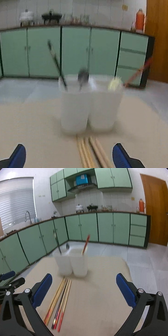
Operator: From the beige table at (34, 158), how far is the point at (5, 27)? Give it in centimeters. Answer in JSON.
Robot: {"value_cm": 258.9}
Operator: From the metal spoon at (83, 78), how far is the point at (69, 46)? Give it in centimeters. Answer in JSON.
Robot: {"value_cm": 149.8}
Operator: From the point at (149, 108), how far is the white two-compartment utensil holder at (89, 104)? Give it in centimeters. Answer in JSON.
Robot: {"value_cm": 30.0}
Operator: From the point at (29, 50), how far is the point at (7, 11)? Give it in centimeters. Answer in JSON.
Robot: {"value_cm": 109.9}
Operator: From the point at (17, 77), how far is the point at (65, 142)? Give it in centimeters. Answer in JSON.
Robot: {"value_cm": 195.6}
